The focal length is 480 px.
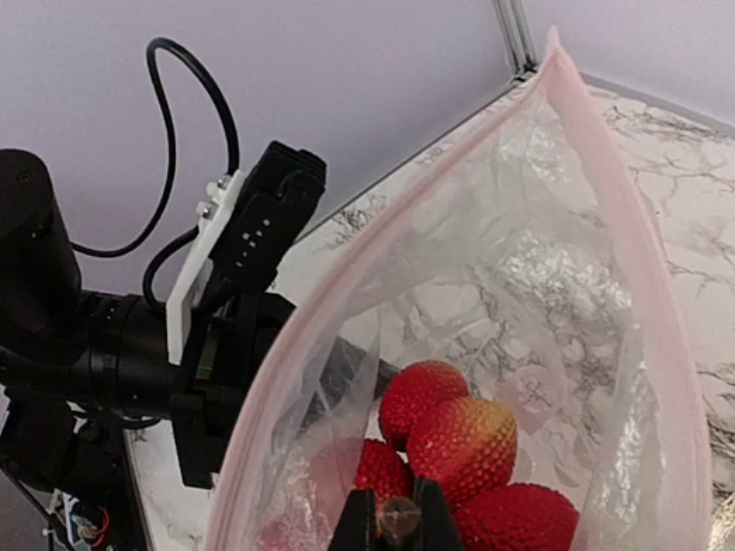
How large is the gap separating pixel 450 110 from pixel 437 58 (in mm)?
85

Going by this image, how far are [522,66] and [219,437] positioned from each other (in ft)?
2.339

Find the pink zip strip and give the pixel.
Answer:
[628,208]

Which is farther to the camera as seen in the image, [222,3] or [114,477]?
[222,3]

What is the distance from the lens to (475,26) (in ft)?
2.081

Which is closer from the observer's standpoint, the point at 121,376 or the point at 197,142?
the point at 121,376

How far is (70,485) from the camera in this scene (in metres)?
0.375

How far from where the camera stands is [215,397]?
0.172 meters

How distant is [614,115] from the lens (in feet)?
1.623

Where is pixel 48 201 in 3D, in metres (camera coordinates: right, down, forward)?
(-0.117, -0.026, 0.149)

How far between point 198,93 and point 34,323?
415 millimetres

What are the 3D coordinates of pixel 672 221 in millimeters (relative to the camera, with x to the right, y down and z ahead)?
(273, -47, 373)

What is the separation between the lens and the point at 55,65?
40.6cm

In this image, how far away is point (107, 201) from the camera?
505 mm

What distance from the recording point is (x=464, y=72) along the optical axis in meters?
0.666

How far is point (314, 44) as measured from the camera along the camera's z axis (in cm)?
54.1

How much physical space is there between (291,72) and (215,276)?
43.7 centimetres

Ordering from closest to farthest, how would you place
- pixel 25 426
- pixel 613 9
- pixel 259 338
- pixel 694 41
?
pixel 259 338 → pixel 25 426 → pixel 694 41 → pixel 613 9
